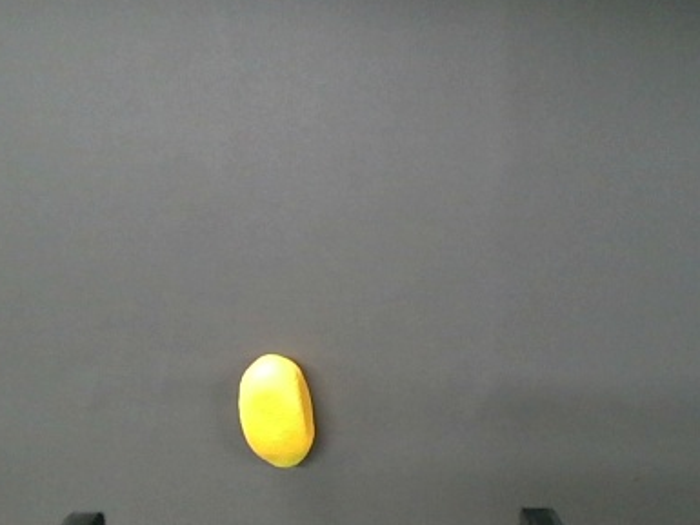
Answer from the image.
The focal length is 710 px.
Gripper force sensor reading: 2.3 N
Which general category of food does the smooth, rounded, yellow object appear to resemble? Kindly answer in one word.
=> Fruit
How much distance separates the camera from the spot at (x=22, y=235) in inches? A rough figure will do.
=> 22 inches
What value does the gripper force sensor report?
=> 2.3 N
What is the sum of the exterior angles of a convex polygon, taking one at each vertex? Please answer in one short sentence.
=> The exterior angles of a convex polygon sum to 360 degrees.
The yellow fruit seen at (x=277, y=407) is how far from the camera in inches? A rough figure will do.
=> 20 inches
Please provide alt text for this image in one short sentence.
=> A single yellow, oval object rests on a plain grey surface.
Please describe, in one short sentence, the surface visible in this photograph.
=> The surface is plain, matte and grey.
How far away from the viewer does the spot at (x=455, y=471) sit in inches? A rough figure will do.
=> 21 inches
